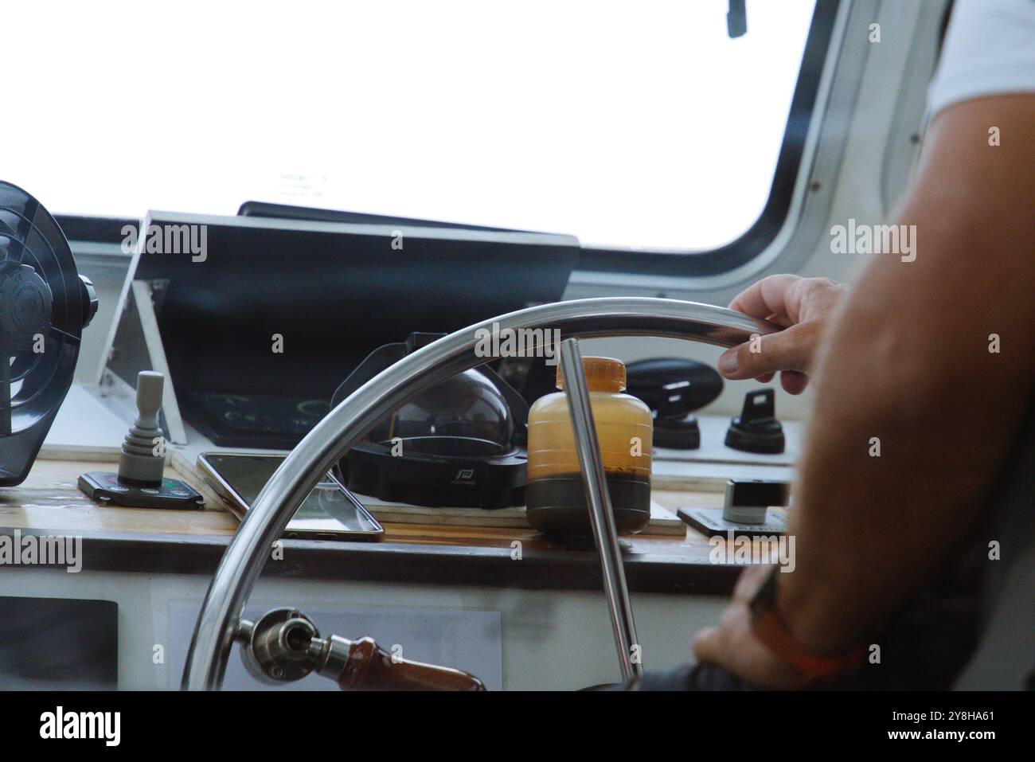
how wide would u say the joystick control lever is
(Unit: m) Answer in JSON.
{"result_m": 0.084}
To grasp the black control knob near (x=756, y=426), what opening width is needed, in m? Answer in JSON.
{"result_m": 0.050}
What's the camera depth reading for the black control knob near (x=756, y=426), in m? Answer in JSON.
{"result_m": 1.459}
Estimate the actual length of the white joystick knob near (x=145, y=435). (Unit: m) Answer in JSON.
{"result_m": 0.080}
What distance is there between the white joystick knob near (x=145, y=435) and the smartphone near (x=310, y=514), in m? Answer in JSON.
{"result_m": 0.150}
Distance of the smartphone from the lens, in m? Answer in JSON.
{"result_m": 1.031}
